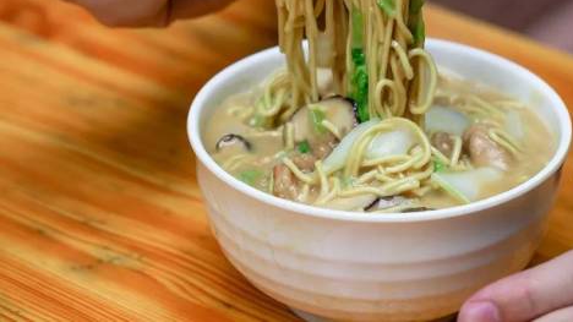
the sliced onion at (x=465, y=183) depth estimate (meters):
0.711
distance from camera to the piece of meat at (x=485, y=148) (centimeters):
73.1
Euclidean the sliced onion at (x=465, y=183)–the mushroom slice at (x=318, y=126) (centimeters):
7.0
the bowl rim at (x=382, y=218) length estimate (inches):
5.9
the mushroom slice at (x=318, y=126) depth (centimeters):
74.1
